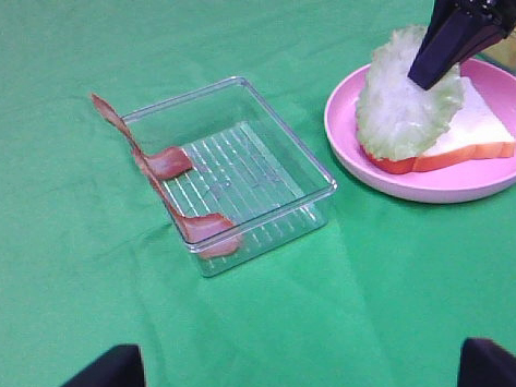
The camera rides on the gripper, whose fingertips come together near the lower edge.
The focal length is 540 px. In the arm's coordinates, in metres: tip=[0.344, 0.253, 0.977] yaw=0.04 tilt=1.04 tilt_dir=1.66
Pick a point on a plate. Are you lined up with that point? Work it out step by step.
Plate: at (474, 179)
Where the gripper would land, going straight down: below the picture
Error right in the picture ≈ 0.150 m
Error up in the picture ≈ 0.302 m
Picture right, in the arm's axes = (cos(yaw), sin(yaw)) = (cos(0.04), sin(0.04)) = (0.999, 0.040)
Picture up, in the arm's axes = (-sin(yaw), cos(yaw)) = (-0.040, 0.999)
Move = error right × picture right + error up × picture up = 0.150 × (0.999, 0.040) + 0.302 × (-0.040, 0.999) = (0.138, 0.308) m
New position = tip + move = (0.344, 0.253) + (0.138, 0.308) = (0.482, 0.561) m
Distance to move = √(0.138² + 0.308²) = 0.338 m
Lined up (within 0.02 m)? 0.338 ≥ 0.02, so no
